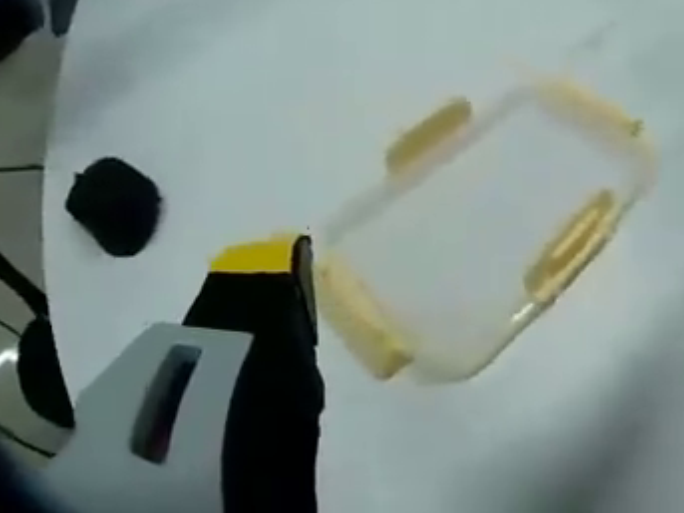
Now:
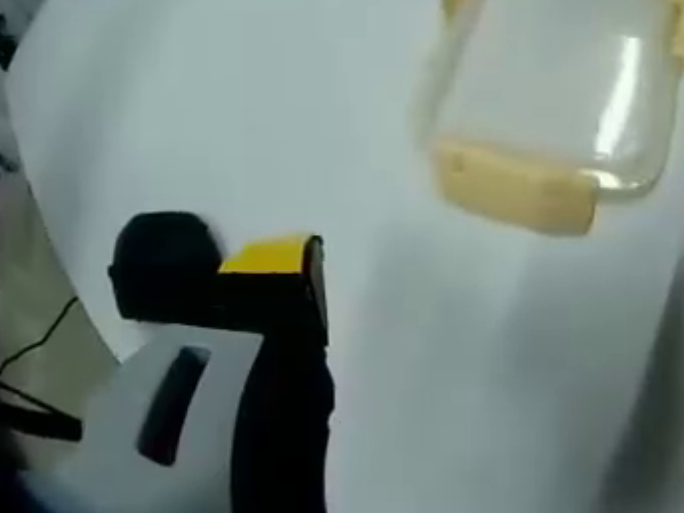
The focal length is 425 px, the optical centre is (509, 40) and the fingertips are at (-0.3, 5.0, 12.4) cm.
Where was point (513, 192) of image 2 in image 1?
[349, 318]
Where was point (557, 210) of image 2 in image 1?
[369, 349]
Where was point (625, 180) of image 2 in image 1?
[439, 364]
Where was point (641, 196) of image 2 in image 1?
[448, 381]
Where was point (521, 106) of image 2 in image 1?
[399, 267]
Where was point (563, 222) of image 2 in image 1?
[370, 361]
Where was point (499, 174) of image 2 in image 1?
[346, 301]
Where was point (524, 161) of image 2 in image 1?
[368, 303]
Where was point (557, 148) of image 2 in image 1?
[400, 312]
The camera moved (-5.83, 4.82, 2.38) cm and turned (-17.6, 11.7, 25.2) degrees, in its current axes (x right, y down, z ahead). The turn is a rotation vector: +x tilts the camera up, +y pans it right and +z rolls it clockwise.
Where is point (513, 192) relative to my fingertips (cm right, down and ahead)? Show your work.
Same point in image 1: (349, 318)
Lens distortion: large, but it mostly cancels out here
Corrected for the turn = (349, 318) rotated by (17.6, -11.7, -25.2) degrees = (378, 226)
Parallax in x = 378 - 513 = -135 px
Pixels from centre = 378 - 509 = -131 px
Depth = (focal length · move right - pixels from centre · move ahead) / parallax = (425 · (-5.83) - (-131) · 2.38) / (-135) = (-2477.75 - (-311.78)) / (-135) = -2165.97 / (-135) = 16.0 cm
Right of the camera ≈ 0.1 cm
Down from the camera ≈ 6.0 cm
Offset = (right, down, depth) - fingertips = (0.1, 6.0, 16.0) - (-0.3, 5.0, 12.4) = (0.4, 1.0, 3.6) cm
Between the fingers? no
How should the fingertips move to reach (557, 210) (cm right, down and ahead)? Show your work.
Same point in image 1: (369, 349)
Lens distortion: large, but it mostly cancels out here
Corrected for the turn = (369, 349) rotated by (17.6, -11.7, -25.2) degrees = (408, 237)
Parallax in x = 408 - 557 = -149 px
Pixels from centre = 408 - 509 = -101 px
Depth = (focal length · move right - pixels from centre · move ahead) / parallax = (425 · (-5.83) - (-101) · 2.38) / (-149) = (-2477.75 - (-240.38)) / (-149) = -2237.37 / (-149) = 15.0 cm
Right of the camera ≈ 1.8 cm
Down from the camera ≈ 6.4 cm
Offset = (right, down, depth) - fingertips = (1.8, 6.4, 15.0) - (-0.3, 5.0, 12.4) = (2.1, 1.4, 2.6) cm
Between the fingers? no
